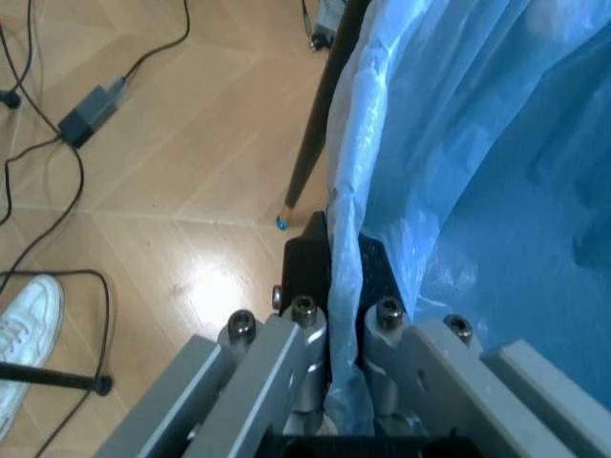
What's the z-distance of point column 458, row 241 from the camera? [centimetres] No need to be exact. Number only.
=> 22
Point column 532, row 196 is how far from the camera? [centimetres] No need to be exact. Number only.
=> 20
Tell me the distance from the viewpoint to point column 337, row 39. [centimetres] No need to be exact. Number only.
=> 39
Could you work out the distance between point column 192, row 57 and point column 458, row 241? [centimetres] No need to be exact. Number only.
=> 85
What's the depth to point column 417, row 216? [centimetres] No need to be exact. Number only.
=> 22
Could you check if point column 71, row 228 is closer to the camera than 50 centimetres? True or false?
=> False
